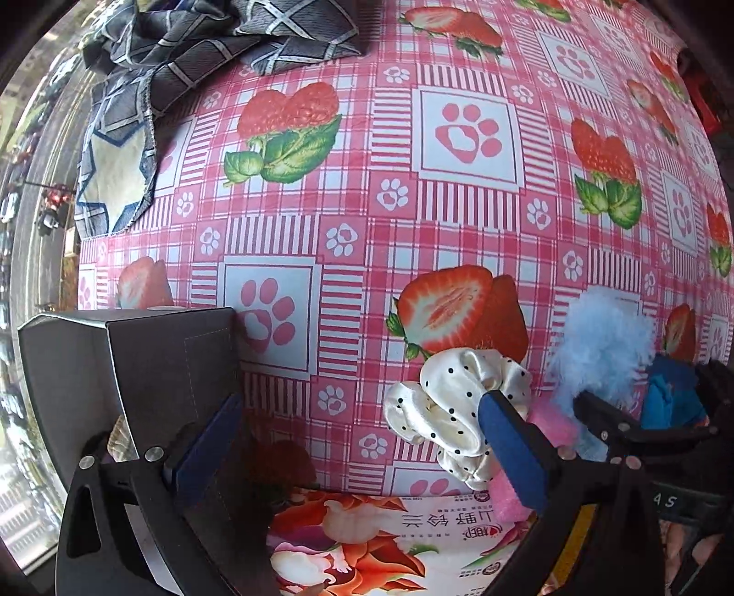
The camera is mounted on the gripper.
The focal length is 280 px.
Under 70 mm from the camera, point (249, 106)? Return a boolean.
False
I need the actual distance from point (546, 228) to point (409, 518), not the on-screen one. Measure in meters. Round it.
0.20 m
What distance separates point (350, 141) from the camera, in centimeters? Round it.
15 cm
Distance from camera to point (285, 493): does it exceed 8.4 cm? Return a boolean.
True
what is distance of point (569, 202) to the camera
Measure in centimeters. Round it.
14 cm
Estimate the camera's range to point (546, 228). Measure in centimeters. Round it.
14 cm
